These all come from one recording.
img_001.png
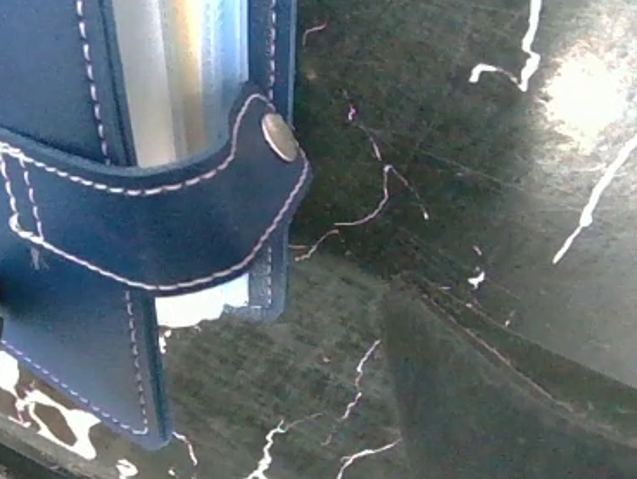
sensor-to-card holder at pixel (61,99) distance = 102 mm.
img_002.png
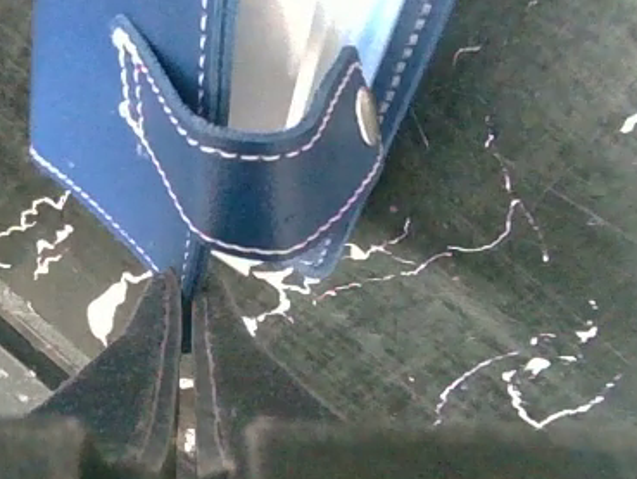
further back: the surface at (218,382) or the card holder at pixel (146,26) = The card holder at pixel (146,26).
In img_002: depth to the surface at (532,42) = 137 mm.
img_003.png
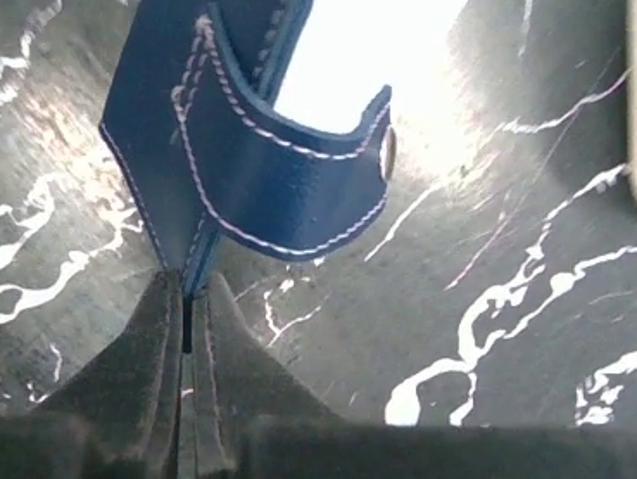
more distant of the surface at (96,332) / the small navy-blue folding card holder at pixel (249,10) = The surface at (96,332).
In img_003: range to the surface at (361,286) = 259 mm.
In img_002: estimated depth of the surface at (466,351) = 177 mm.
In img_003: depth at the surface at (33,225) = 234 mm.
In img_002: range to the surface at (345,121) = 116 mm.
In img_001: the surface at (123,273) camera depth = 113 mm.
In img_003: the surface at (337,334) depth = 263 mm.
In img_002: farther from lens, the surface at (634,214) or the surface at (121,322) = The surface at (121,322).
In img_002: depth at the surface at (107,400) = 81 mm.
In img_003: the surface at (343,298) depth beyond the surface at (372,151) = 143 mm.
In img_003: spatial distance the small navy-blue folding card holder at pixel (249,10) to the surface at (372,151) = 28 mm.
